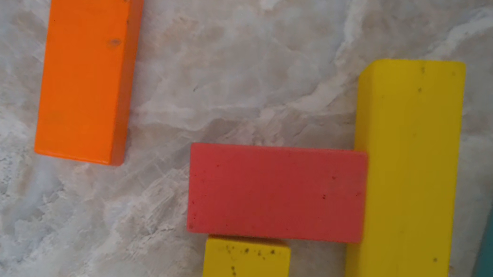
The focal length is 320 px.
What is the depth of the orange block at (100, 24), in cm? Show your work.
Real span ≈ 3.2 cm
Opposite edges: (49, 18), (139, 29)
Apparent span = sqrt((139 - 49)^2 + (29 - 18)^2) = 91 px
Depth = focal length * real span / apparent span = 320 * 3.2 / 91 = 11.3 cm
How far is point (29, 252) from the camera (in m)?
0.13
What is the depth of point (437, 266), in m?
0.11
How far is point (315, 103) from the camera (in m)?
0.12
